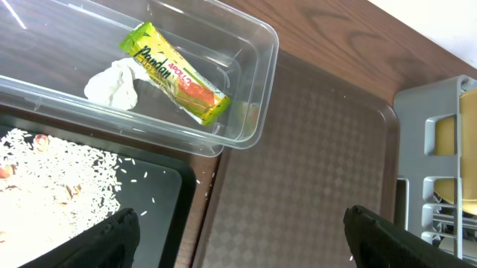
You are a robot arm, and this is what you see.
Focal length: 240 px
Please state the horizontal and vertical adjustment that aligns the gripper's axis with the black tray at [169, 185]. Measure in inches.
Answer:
left by 3.3 inches; down by 4.3 inches
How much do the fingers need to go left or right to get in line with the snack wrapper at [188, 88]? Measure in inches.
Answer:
left by 2.5 inches
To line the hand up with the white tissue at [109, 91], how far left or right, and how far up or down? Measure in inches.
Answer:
left by 5.3 inches; up by 0.1 inches
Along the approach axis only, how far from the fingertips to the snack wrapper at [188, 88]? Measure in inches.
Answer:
8.6 inches
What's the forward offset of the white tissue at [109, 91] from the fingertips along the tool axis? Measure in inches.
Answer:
6.7 inches
